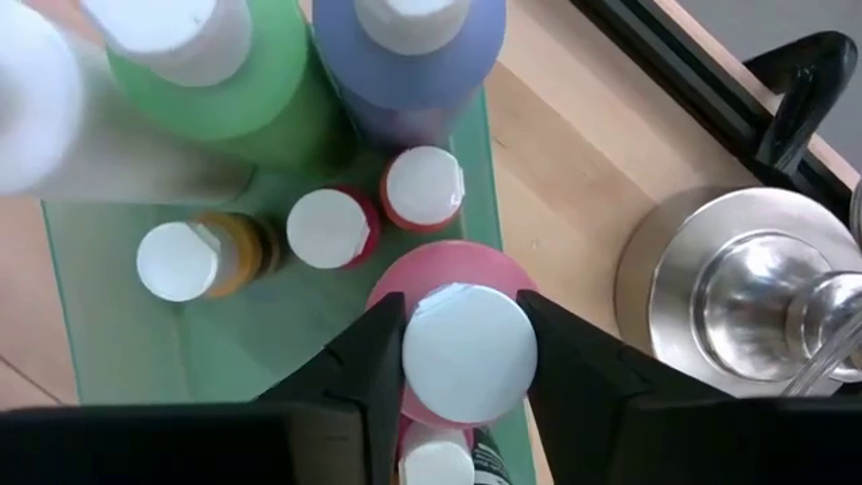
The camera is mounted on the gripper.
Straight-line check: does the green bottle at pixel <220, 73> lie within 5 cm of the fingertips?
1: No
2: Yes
1: No
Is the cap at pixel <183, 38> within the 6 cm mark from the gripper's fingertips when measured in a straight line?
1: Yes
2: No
2: No
